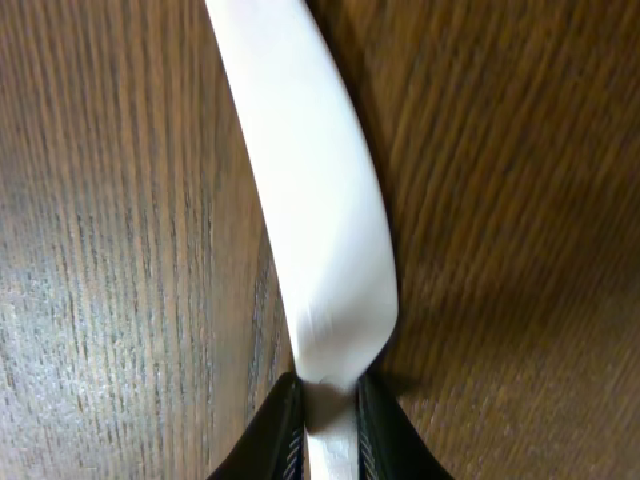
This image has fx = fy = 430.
> How much larger is the depth of pixel x=420, y=414 than that of pixel x=456, y=114?
0.028 m
> How far is pixel x=86, y=211 from where the picture was taken?
0.082 m
> From this vantage point, how far off is pixel x=367, y=179?
0.076 m
> How far is it from pixel x=456, y=114 over to pixel x=367, y=179?
0.019 m
> Which sits in front relative to the camera, pixel x=623, y=387 or pixel x=532, y=56?
pixel x=532, y=56
> What distance is there between pixel x=420, y=414 and pixel x=623, y=387?
0.047 m
> how far apart pixel x=532, y=56 and pixel x=456, y=79
0.012 m
